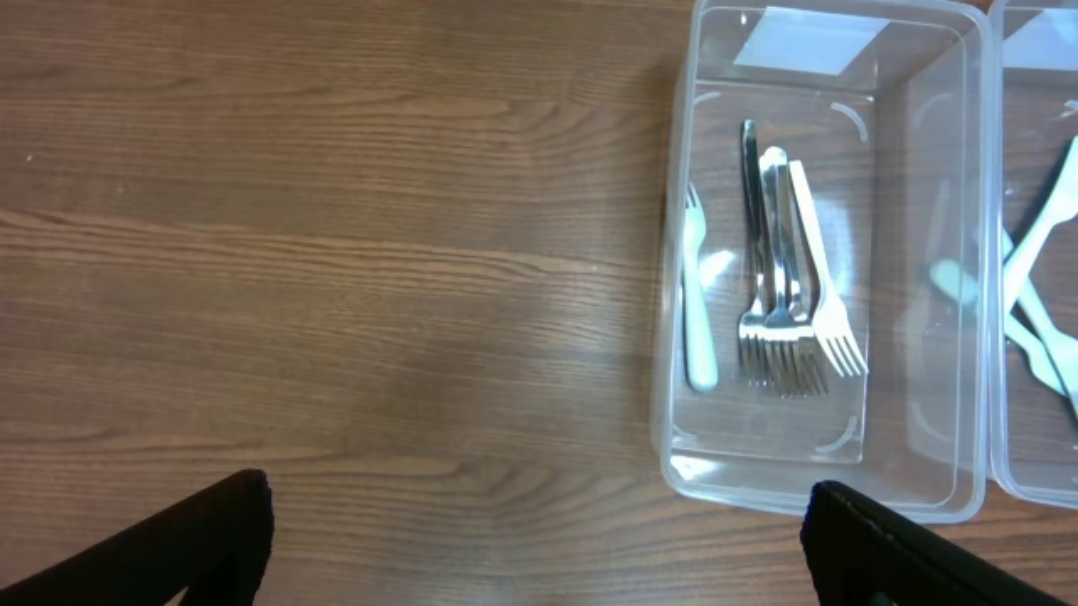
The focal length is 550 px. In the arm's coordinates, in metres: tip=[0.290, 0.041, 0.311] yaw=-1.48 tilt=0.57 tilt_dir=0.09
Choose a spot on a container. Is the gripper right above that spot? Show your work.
Container: pixel (859, 76)
Spot straight below the gripper: (537, 396)
Error right in the image: about 0.241 m
Error up in the image: about 0.243 m
Image right, in the arm's axes = (cos(yaw), sin(yaw)) = (cos(-1.48), sin(-1.48)) = (0.091, -0.996)
Image up, in the arm's axes = (-sin(yaw), cos(yaw)) = (0.996, 0.091)
Move = error right * image right + error up * image up = 0.241 * (0.091, -0.996) + 0.243 * (0.996, 0.091) = (0.264, -0.218) m
Target = tip + move = (0.290, 0.041) + (0.264, -0.218) = (0.554, -0.177) m
Distance to move = sqrt(0.264^2 + (-0.218)^2) = 0.342 m
Lined up (within 0.02 m)? 0.342 >= 0.02, so no
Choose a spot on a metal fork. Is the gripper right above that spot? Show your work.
Metal fork: pixel (750, 325)
Spot straight below the gripper: (537, 396)
Error right in the image: about 0.159 m
Error up in the image: about 0.055 m
Image right, in the arm's axes = (cos(yaw), sin(yaw)) = (cos(-1.48), sin(-1.48)) = (0.091, -0.996)
Image up, in the arm's axes = (-sin(yaw), cos(yaw)) = (0.996, 0.091)
Move = error right * image right + error up * image up = 0.159 * (0.091, -0.996) + 0.055 * (0.996, 0.091) = (0.069, -0.153) m
Target = tip + move = (0.290, 0.041) + (0.069, -0.153) = (0.359, -0.112) m
Distance to move = sqrt(0.069^2 + (-0.153)^2) = 0.168 m
Lined up (within 0.02 m)? 0.168 >= 0.02, so no
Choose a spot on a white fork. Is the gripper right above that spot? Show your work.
White fork: pixel (836, 339)
Spot straight below the gripper: (537, 396)
Error right in the image: about 0.222 m
Error up in the image: about 0.046 m
Image right, in the arm's axes = (cos(yaw), sin(yaw)) = (cos(-1.48), sin(-1.48)) = (0.091, -0.996)
Image up, in the arm's axes = (-sin(yaw), cos(yaw)) = (0.996, 0.091)
Move = error right * image right + error up * image up = 0.222 * (0.091, -0.996) + 0.046 * (0.996, 0.091) = (0.066, -0.217) m
Target = tip + move = (0.290, 0.041) + (0.066, -0.217) = (0.356, -0.176) m
Distance to move = sqrt(0.066^2 + (-0.217)^2) = 0.227 m
Lined up (within 0.02 m)? 0.227 >= 0.02, so no
